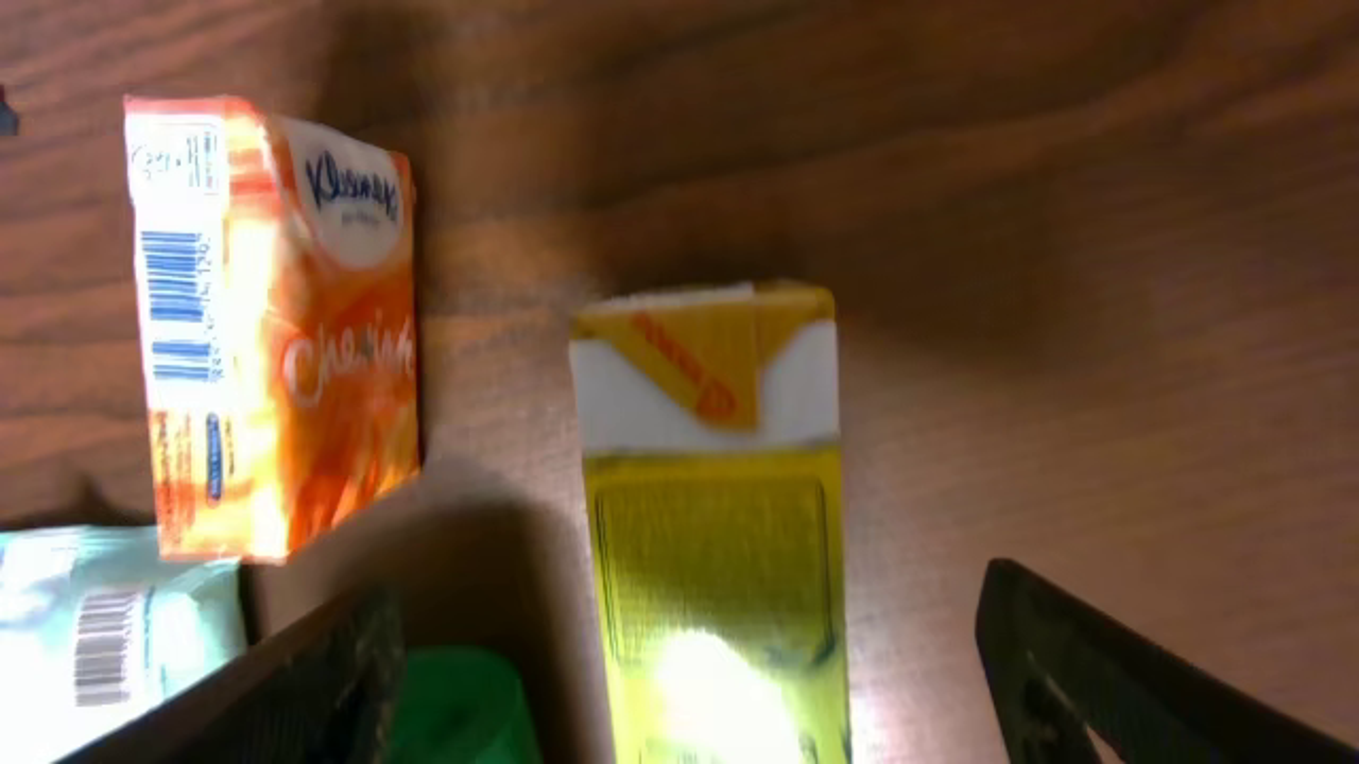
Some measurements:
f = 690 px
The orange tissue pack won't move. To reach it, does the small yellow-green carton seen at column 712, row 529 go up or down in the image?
up

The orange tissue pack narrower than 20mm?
no

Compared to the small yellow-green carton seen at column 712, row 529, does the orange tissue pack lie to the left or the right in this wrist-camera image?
left

